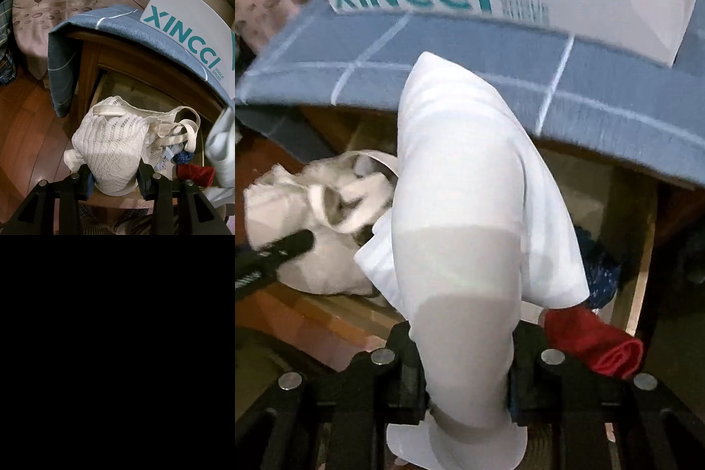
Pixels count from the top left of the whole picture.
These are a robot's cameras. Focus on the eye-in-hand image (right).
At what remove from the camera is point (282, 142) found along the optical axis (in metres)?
0.34

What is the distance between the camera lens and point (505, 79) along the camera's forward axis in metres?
0.14

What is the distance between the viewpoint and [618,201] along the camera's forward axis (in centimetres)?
34.8

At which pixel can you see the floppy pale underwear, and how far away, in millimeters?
[470,199], 78 millimeters

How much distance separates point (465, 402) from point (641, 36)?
18.2 centimetres

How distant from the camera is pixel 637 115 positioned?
12.0 centimetres

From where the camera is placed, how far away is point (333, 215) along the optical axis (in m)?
0.22

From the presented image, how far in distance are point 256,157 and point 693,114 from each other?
113.4 cm

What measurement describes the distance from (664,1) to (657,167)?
0.08 metres

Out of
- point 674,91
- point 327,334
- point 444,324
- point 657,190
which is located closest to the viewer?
point 444,324

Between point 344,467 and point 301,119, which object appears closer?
point 344,467

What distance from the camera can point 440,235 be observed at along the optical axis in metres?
0.08

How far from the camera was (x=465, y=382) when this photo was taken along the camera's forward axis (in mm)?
77

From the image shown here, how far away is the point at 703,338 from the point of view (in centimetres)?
25.5

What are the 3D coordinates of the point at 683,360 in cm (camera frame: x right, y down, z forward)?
(25.2, 15.2, 28.1)

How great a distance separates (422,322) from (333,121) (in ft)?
1.12

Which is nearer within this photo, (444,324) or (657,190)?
(444,324)

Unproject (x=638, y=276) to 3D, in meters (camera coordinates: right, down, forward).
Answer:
(0.158, 0.040, 0.260)
